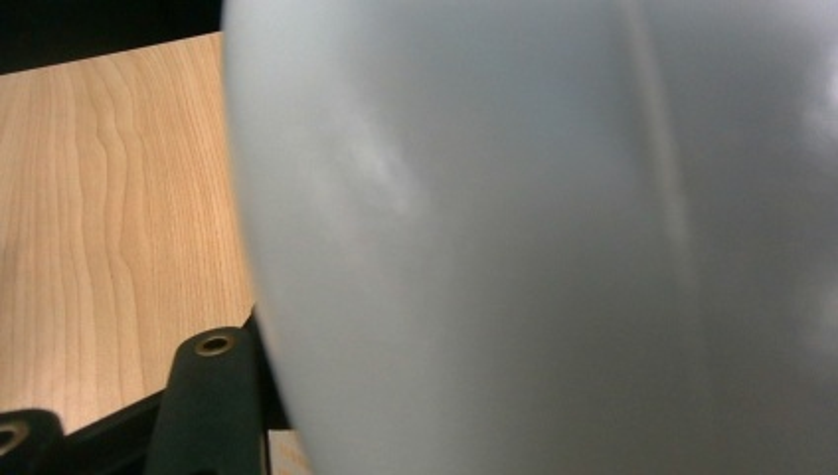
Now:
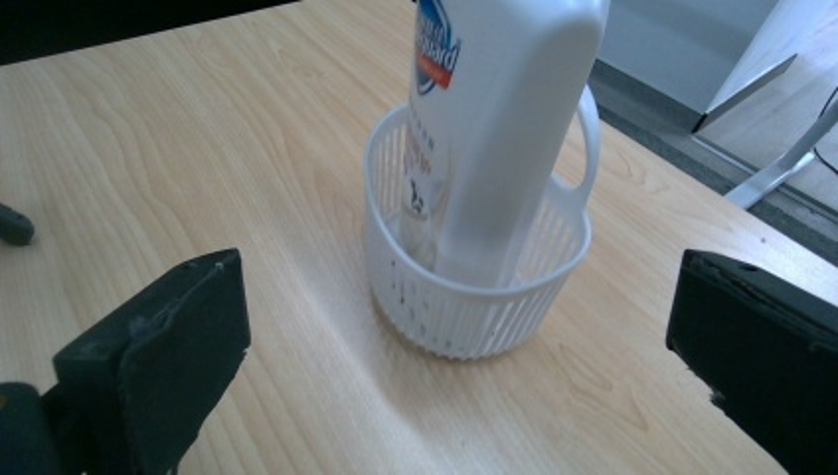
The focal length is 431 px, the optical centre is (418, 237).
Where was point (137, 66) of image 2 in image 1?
[159, 78]
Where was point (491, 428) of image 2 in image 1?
out of view
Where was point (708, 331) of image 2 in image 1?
on the gripper
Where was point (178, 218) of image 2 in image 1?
[135, 289]
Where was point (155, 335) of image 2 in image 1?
on the gripper
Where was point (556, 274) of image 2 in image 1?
out of view
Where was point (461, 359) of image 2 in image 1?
out of view
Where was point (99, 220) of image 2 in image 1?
[52, 279]
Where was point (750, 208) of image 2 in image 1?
out of view
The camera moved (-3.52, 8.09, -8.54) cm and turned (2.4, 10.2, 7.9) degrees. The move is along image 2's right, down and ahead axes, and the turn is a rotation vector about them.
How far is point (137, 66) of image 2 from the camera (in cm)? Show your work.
In image 1: (159, 78)
Lens distortion: small
Without the rotation = (159, 78) rotated by (-2.4, -10.2, -7.9) degrees = (24, 124)
Disparity in x = 24 - 137 = -113 px
Pixels from centre = 24 - 418 = -394 px
Depth = (focal length * move right - pixels from centre * move ahead) / disparity = (431 * (-3.52) - (-394) * (-8.54)) / (-113) = (-1517.12 - 3364.76) / (-113) = -4881.88 / (-113) = 43.2 cm
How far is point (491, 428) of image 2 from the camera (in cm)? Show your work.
In image 1: out of view, so can't triangulate
Depth by eye ~ 22.8 cm
